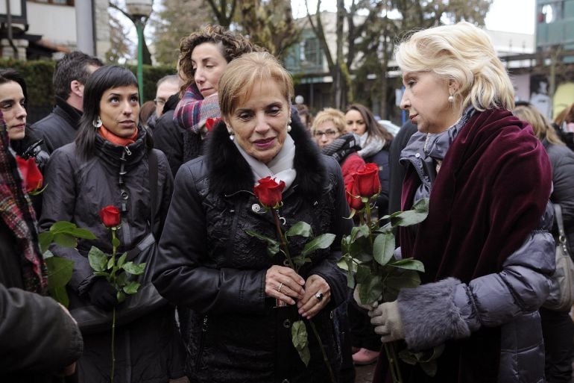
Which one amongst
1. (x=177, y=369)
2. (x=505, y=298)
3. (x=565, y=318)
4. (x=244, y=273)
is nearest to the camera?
(x=505, y=298)

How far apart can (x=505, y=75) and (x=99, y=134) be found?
212 cm

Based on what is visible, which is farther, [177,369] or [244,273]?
[177,369]

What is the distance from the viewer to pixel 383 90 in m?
31.1

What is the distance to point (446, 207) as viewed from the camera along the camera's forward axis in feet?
7.35

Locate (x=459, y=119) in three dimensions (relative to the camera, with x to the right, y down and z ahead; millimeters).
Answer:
(649, -269, 2350)

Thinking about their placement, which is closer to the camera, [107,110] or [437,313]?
[437,313]

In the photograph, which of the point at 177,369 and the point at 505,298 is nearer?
the point at 505,298

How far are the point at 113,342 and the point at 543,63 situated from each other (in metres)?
32.5

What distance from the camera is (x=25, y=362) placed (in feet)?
5.30

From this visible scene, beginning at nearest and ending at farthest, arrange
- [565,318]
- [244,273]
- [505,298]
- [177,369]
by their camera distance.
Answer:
[505,298], [244,273], [177,369], [565,318]

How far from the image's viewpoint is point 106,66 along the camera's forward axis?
3.62 metres

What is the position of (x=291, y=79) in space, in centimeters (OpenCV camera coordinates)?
(2, -46, 259)

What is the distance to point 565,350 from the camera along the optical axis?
177 inches

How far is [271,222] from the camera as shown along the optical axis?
8.06 feet

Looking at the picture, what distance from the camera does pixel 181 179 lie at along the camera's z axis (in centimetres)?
254

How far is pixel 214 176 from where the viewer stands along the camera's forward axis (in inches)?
97.7

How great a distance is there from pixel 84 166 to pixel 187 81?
914 millimetres

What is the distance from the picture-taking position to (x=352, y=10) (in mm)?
28219

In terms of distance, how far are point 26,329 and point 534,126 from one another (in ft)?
14.4

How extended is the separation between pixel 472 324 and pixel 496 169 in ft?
1.76

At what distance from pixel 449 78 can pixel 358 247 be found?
735mm

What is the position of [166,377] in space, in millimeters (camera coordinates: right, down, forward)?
(-630, 972, 3271)
